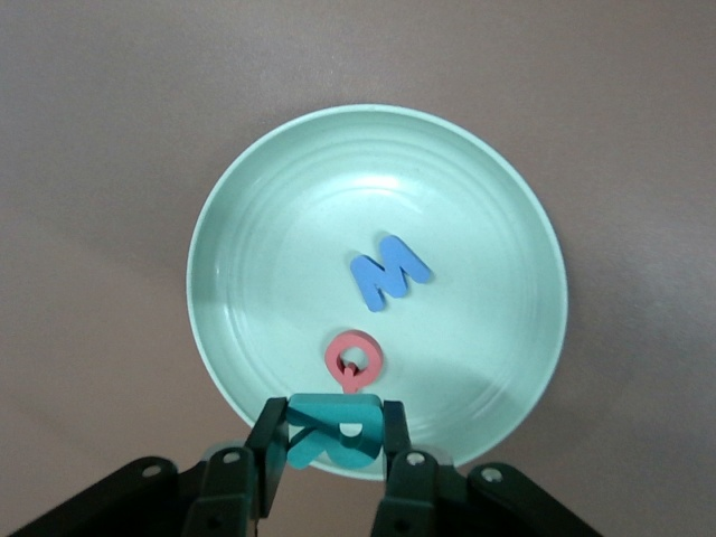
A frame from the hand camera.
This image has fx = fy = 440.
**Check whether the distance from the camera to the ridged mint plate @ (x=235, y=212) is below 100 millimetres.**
no

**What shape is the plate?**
Round

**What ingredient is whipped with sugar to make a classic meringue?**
Egg whites

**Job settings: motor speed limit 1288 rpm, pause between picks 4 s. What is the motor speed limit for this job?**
1288 rpm

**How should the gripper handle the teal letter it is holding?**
Gently, with a light, steady grip

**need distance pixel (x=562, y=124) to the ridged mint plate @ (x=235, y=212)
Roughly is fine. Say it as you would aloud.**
one hundred seventy-five millimetres

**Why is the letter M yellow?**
It isn't; the M is blue

